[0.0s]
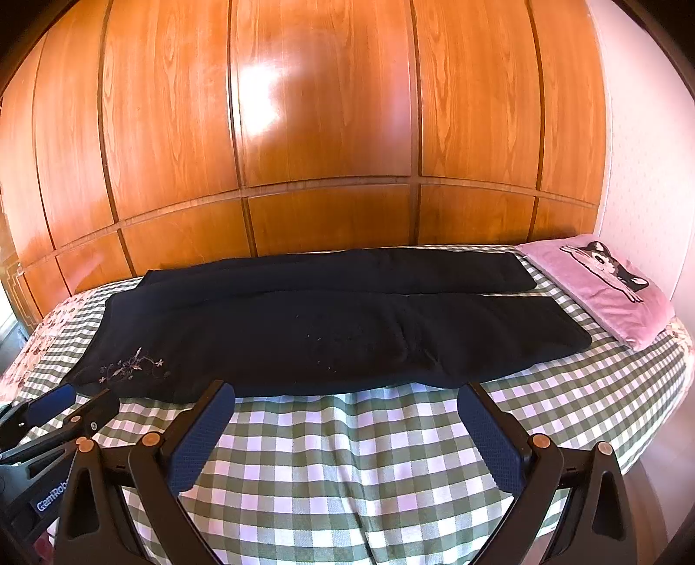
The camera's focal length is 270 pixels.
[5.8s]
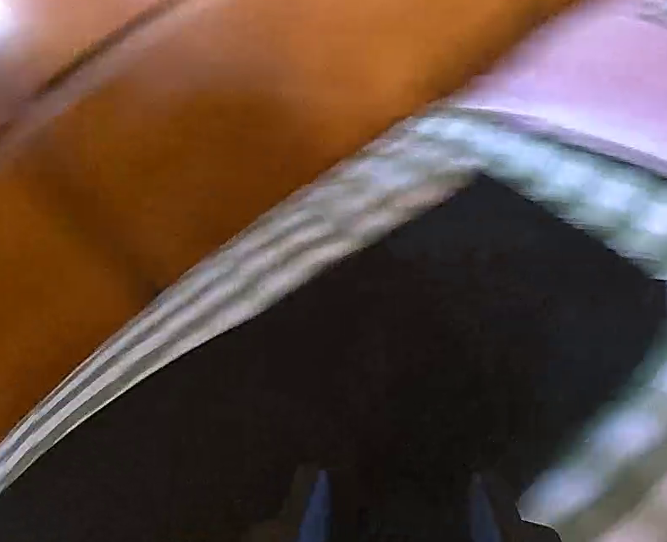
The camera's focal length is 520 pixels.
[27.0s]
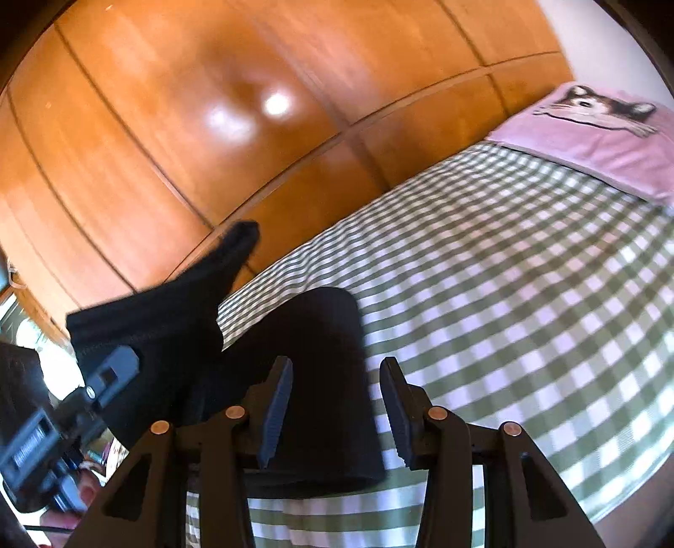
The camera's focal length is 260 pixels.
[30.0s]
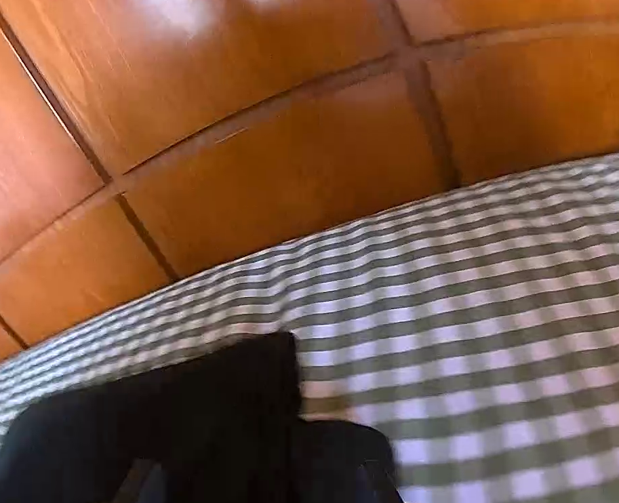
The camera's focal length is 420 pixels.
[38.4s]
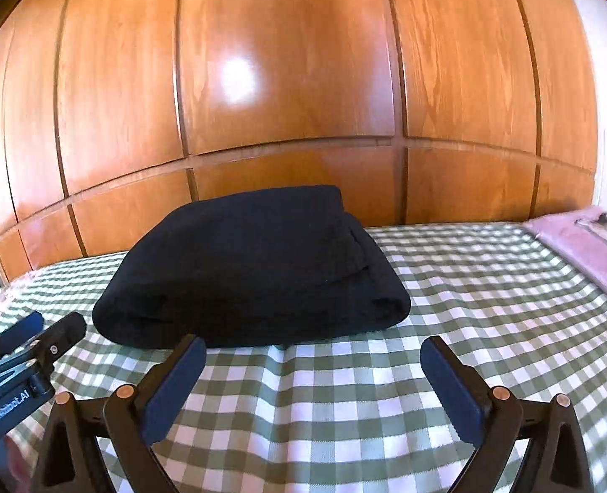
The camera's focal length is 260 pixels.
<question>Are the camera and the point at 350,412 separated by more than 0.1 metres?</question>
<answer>yes</answer>
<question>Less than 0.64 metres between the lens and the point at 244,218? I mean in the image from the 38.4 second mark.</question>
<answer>yes</answer>
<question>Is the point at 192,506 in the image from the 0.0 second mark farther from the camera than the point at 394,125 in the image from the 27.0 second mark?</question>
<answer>no</answer>
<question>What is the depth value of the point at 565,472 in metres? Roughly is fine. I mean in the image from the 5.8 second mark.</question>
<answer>0.13 metres</answer>
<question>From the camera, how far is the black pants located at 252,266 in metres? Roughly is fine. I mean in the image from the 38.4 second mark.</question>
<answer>0.21 metres</answer>
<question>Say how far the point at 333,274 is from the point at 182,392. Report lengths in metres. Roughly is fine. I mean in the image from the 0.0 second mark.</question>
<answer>0.27 metres</answer>
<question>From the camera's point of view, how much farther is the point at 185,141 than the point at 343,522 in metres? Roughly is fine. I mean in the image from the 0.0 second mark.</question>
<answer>0.27 metres</answer>
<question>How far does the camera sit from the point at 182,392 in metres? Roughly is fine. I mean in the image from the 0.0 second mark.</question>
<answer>0.25 metres</answer>
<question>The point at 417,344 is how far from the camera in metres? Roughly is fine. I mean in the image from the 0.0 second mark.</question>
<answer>0.29 metres</answer>
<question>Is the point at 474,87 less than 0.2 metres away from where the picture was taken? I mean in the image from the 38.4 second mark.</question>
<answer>no</answer>
